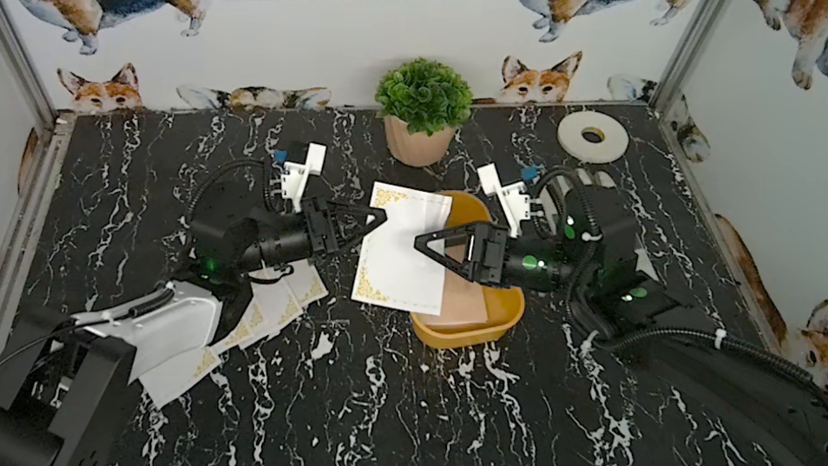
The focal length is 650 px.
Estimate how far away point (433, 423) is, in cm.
86.9
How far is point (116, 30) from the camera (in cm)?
112.9
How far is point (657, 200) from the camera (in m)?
1.11
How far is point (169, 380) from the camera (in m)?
0.90
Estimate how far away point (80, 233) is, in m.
1.07
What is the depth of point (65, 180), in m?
1.14
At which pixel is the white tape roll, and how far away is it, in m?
(570, 130), 1.211 m
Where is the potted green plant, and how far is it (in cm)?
(421, 102), 101.3 cm
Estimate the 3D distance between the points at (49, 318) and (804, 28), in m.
1.04
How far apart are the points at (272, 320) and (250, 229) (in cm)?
29.7
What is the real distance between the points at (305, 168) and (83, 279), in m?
0.46
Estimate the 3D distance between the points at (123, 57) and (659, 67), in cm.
98.7
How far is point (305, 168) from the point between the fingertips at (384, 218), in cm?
11.2
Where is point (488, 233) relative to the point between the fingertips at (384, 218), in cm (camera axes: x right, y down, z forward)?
10.8, 1.0, -7.6
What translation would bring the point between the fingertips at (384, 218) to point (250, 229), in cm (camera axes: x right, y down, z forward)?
-15.1, 0.5, -8.9
